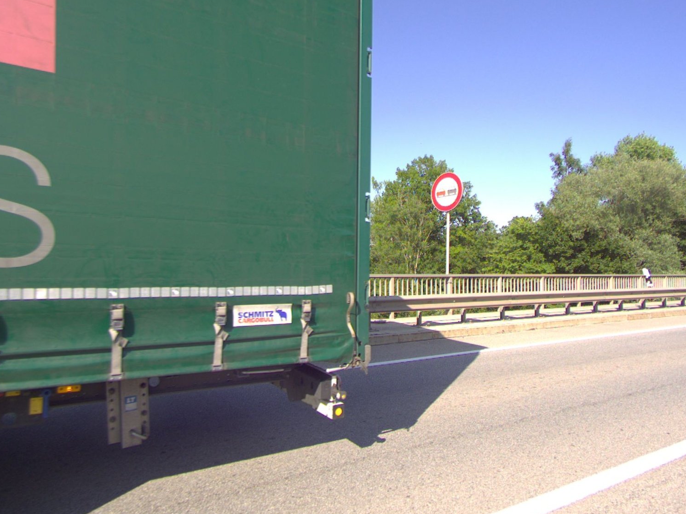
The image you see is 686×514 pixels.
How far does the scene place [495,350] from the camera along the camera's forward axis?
769 centimetres

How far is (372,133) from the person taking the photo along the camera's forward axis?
321 cm

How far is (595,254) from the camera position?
130 ft

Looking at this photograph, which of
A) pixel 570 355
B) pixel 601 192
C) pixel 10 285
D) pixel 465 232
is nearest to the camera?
pixel 10 285

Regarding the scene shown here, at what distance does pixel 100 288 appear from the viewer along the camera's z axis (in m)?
2.22

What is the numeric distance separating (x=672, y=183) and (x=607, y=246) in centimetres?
654

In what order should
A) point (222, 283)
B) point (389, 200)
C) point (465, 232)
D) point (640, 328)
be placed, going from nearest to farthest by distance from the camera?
point (222, 283), point (389, 200), point (640, 328), point (465, 232)

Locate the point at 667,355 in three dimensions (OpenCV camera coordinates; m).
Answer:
(5.14, 1.51, 7.52)

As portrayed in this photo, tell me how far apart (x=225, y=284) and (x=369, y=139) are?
1416 mm

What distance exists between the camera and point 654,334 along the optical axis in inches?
382

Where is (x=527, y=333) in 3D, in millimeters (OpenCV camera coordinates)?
(3747, 1499, 9521)

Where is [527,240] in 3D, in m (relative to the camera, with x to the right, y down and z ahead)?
(17.28, -1.50, 43.84)

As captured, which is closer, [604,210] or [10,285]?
[10,285]

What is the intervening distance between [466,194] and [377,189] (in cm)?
6549

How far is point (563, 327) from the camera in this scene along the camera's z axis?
10.4 m

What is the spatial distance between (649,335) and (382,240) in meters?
8.75

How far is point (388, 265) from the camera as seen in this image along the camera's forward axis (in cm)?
329

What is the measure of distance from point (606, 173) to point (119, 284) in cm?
4501

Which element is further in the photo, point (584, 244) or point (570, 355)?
point (584, 244)

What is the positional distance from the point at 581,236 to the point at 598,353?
39607 millimetres

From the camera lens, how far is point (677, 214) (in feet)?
133

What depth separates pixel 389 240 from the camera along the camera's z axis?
341 cm

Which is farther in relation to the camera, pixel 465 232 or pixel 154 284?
pixel 465 232
